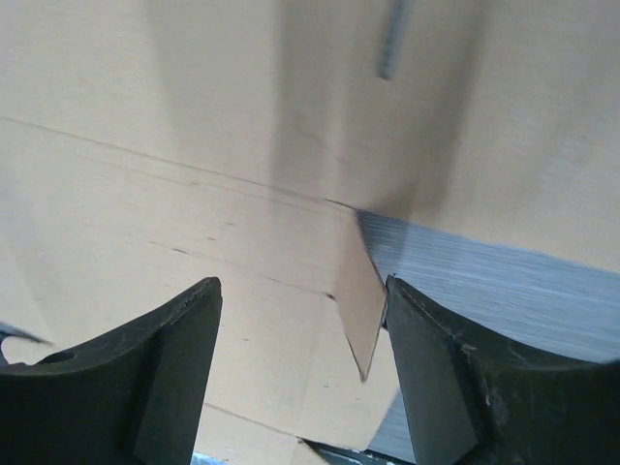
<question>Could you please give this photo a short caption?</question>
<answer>Gripper at a torn cardboard edge</answer>
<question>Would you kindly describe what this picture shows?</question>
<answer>Two black gripper fingers reach towards a bent flap on pale tan, cardboard-like material, with a greyish-blue surface visible beside it.</answer>
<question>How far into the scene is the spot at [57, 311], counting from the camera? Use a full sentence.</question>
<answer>The z-distance from the camera to the spot at [57, 311] is 12.9 in.</answer>
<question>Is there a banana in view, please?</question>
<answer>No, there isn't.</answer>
